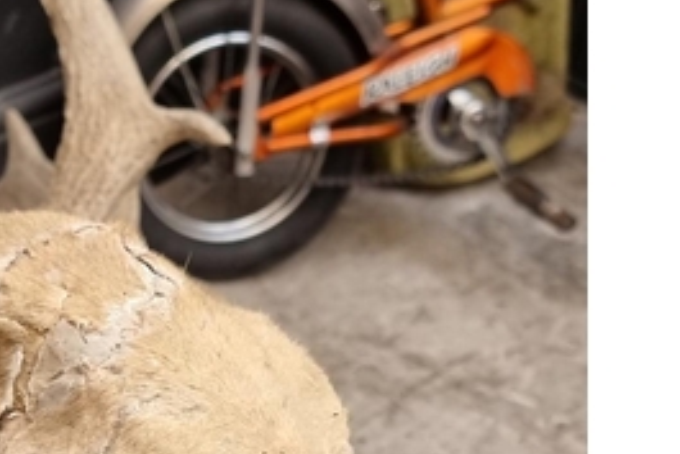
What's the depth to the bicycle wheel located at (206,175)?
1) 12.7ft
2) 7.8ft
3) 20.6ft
2
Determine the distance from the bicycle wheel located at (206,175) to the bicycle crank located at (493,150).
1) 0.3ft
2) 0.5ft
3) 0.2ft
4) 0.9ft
4
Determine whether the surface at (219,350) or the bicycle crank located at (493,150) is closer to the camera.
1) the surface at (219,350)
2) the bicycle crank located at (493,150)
1
